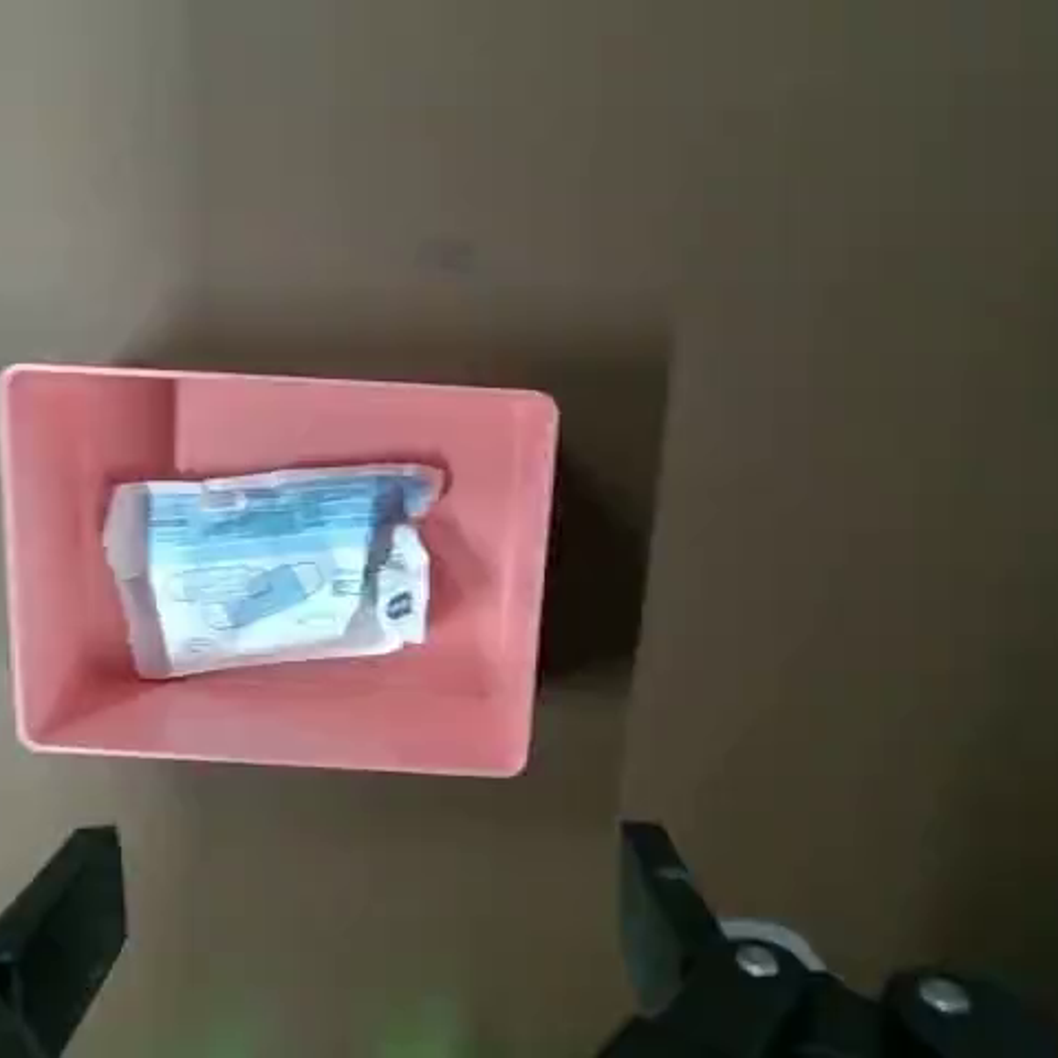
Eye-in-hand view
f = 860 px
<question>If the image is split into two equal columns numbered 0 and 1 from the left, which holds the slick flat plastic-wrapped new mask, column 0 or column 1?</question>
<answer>column 0</answer>
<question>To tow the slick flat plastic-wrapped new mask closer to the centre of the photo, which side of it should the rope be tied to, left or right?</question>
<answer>right</answer>
